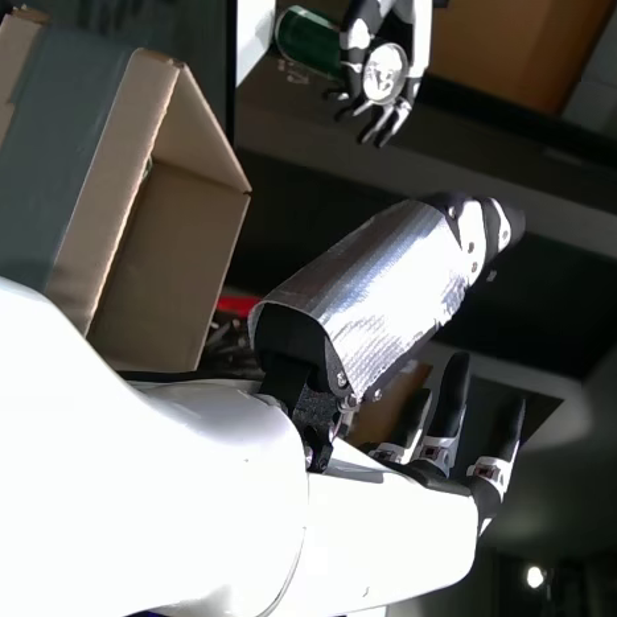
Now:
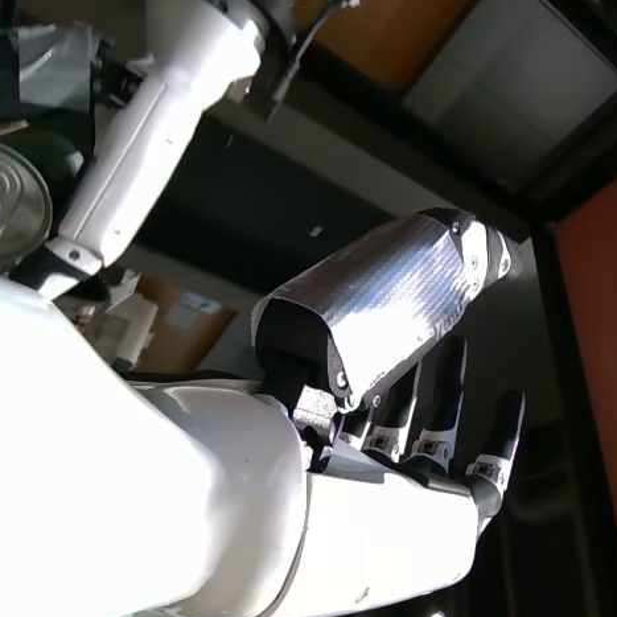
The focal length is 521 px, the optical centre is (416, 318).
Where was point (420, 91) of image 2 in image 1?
[572, 115]
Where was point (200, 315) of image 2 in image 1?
[398, 372]
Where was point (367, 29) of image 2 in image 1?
[510, 73]
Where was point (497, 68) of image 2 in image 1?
out of view
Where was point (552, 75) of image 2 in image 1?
out of view
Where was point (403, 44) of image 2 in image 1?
[547, 76]
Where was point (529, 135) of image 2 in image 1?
out of view
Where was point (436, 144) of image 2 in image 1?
[590, 141]
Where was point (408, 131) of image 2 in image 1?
[560, 135]
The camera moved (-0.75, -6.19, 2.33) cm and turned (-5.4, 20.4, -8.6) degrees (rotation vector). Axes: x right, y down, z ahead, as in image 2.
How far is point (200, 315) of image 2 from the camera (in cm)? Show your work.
Match in image 1: (398, 372)
Lens distortion: small
Without the rotation = (398, 372) rotated by (5.4, -20.4, 8.6) degrees = (198, 306)
Disparity in y = 306 - 315 = -9 px, too small to triangulate
Estimated depth: about 393.2 cm
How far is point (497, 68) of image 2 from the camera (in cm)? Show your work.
Match in image 1: out of view, so can't triangulate
Estimated depth: about 226.4 cm
